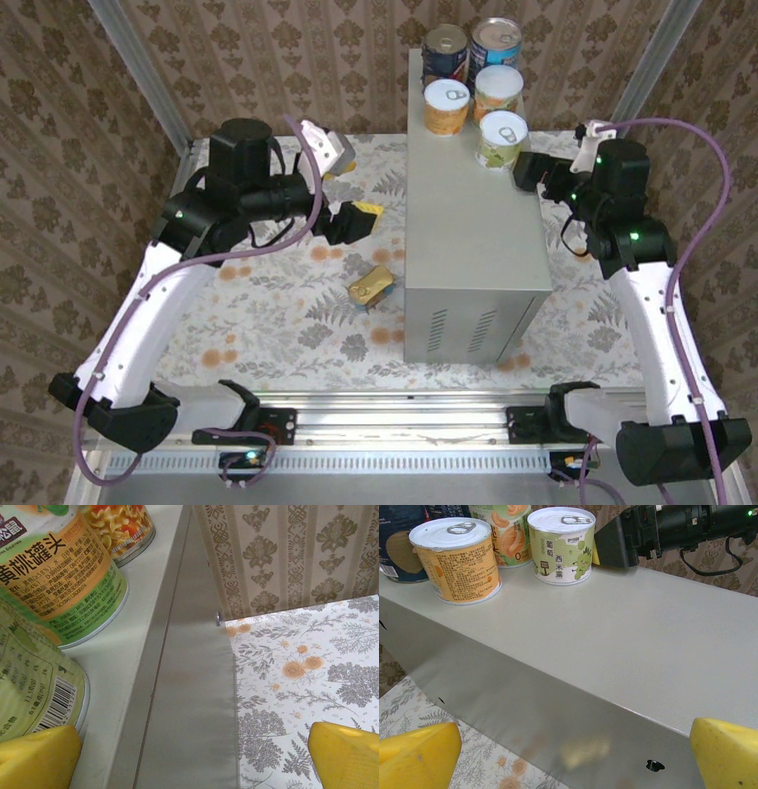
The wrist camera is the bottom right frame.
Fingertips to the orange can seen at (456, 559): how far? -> Around 195 millimeters, I'd say.
